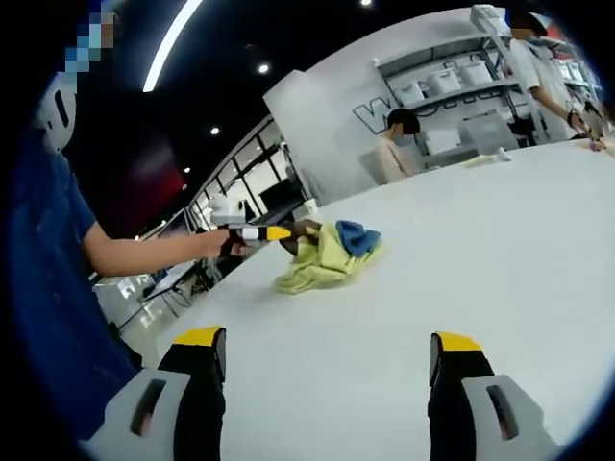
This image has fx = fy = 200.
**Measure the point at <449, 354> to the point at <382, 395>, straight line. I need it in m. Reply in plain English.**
The direct distance between the point at <449, 354> and the point at <382, 395> works out to 0.118 meters.

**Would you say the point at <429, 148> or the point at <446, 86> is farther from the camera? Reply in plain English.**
Of the point at <429, 148> and the point at <446, 86>, the one farther from the camera is the point at <429, 148>.

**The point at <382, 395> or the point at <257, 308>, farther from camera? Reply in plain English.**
Seen from the camera, of the point at <382, 395> and the point at <257, 308> the further one is the point at <257, 308>.

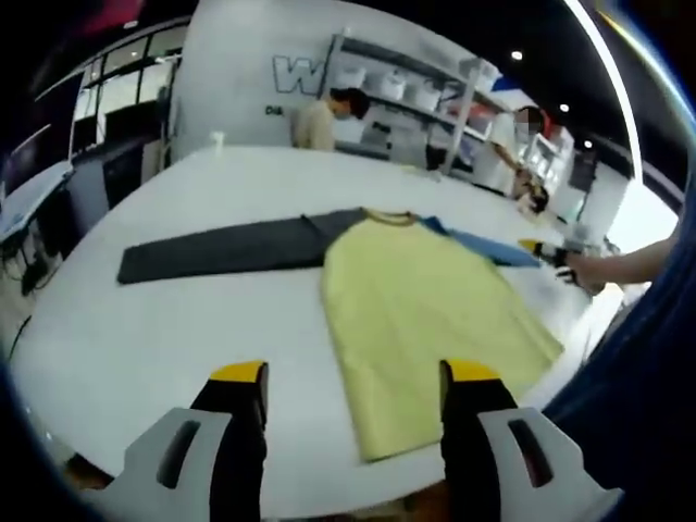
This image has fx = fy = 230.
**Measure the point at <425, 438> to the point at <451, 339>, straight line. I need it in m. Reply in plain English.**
The direct distance between the point at <425, 438> and the point at <451, 339> works out to 0.129 meters.

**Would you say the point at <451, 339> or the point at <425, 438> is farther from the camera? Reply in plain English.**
Of the point at <451, 339> and the point at <425, 438>, the one farther from the camera is the point at <451, 339>.

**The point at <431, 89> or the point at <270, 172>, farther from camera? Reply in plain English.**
Seen from the camera, of the point at <431, 89> and the point at <270, 172> the further one is the point at <431, 89>.

